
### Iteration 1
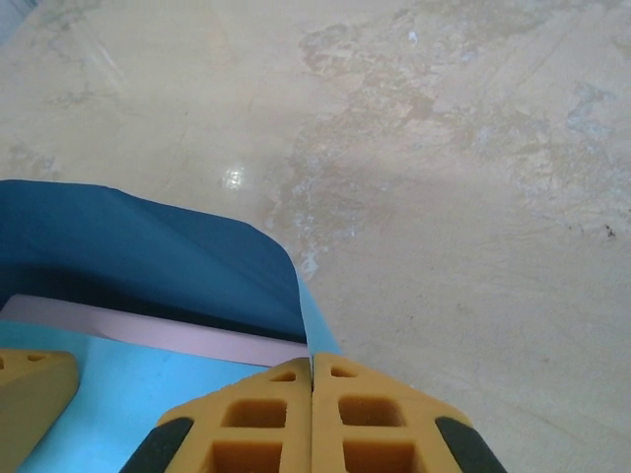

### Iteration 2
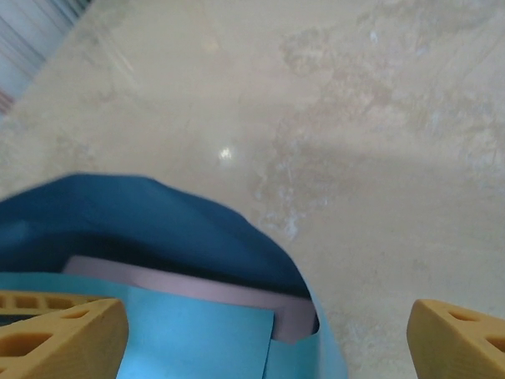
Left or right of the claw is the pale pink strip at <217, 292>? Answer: Left.
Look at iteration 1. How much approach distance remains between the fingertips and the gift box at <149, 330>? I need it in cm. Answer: 4.5 centimetres.
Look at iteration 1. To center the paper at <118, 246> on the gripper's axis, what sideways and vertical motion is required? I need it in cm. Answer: Left by 7.2 centimetres, up by 0.6 centimetres.
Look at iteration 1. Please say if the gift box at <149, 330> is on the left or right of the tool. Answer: Left.
